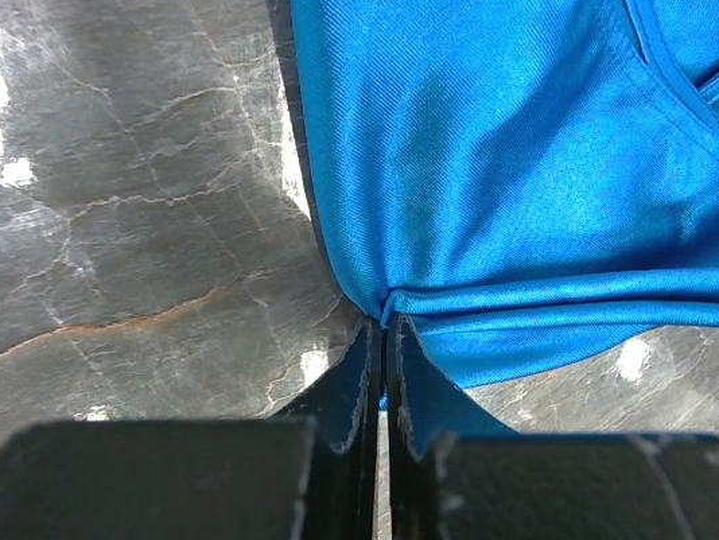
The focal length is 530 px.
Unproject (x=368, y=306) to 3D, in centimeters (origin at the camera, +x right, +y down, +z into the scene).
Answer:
(0.3, 1.0, 14.7)

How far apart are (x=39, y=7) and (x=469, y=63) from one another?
89 millimetres

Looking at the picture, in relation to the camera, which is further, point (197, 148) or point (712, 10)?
point (712, 10)

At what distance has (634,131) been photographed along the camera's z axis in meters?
0.157

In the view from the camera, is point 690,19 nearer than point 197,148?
No

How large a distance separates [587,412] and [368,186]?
16.3 centimetres

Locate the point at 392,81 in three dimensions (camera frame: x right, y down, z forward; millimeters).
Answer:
(8, -44, 121)

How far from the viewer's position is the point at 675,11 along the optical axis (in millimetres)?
146

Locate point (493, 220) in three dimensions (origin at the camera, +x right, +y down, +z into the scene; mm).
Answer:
(39, -14, 150)

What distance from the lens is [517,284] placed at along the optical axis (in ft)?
0.520

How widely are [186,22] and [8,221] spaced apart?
5.1 centimetres

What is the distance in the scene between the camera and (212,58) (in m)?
0.104

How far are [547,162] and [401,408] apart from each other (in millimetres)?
98

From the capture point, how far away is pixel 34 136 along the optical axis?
0.324 feet

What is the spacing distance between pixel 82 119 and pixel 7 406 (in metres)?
0.067

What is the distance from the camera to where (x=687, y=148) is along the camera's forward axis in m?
0.168

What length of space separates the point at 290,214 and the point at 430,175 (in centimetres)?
3.8

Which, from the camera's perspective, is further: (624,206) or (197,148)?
(624,206)

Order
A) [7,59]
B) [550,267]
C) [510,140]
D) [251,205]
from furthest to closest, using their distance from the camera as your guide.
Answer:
[550,267], [510,140], [251,205], [7,59]

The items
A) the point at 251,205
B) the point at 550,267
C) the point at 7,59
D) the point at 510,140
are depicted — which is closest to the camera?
the point at 7,59

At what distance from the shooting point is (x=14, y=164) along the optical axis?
0.327ft

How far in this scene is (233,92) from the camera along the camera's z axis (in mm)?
109

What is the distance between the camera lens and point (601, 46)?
140mm
